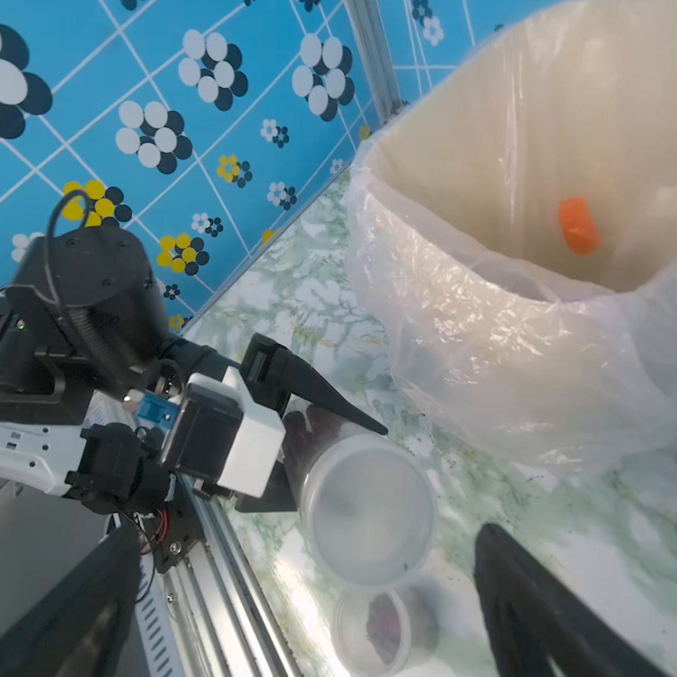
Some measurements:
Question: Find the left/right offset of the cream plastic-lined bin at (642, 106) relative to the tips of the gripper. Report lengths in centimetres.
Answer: Right: 23.5 centimeters.

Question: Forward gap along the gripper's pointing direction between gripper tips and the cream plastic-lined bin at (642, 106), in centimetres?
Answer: 23.7 centimeters.

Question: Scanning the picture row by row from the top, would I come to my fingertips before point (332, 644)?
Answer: Yes.

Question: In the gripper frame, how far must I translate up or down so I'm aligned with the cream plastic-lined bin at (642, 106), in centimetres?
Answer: Up: 10.1 centimeters.

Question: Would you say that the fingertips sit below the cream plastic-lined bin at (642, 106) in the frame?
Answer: Yes.

